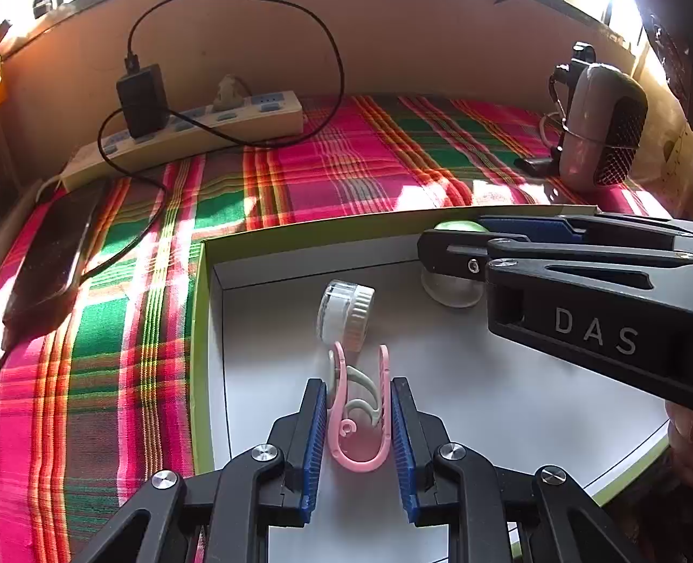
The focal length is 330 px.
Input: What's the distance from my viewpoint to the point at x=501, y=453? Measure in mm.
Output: 112 mm
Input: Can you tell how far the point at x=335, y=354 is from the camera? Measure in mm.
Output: 127 mm
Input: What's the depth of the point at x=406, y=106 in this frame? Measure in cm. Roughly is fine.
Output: 36 cm
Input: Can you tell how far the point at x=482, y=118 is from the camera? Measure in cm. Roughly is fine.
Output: 36 cm
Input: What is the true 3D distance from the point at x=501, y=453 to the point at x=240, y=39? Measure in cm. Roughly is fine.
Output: 44 cm
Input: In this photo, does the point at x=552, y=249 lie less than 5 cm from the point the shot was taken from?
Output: no
